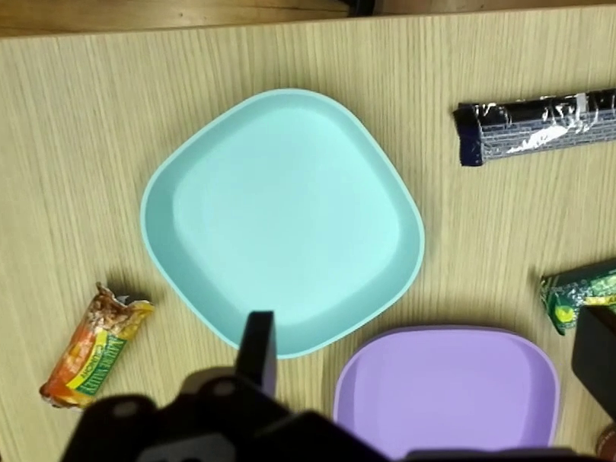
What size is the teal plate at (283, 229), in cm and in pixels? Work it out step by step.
Actual size ≈ 18.7 cm
Edge pixels: (209, 124), (355, 328)
Size in pixels = √((355 - 209)² + (328 - 124)²) = 251 px
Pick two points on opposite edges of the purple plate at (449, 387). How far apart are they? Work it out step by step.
Actual size ≈ 18.1 cm
Edge pixels: (335, 399), (557, 380)
Size in pixels = √((557 - 335)² + (399 - 380)²) = 223 px
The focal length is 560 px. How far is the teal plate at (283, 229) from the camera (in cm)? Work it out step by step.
Depth = focal length × actual size / size in pixels = 560 × 18.7 / 251 = 41.7 cm
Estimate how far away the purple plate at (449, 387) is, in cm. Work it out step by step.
Depth = focal length × actual size / size in pixels = 560 × 18.1 / 223 = 45.5 cm
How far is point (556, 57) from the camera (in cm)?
38.3
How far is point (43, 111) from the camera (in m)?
0.404
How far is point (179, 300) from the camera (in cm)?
45.9
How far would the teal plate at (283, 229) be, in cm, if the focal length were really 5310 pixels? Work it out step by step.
Depth = focal length × actual size / size in pixels = 5310 × 18.7 / 251 = 395.6 cm
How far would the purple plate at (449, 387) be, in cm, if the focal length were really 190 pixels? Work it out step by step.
Depth = focal length × actual size / size in pixels = 190 × 18.1 / 223 = 15.4 cm
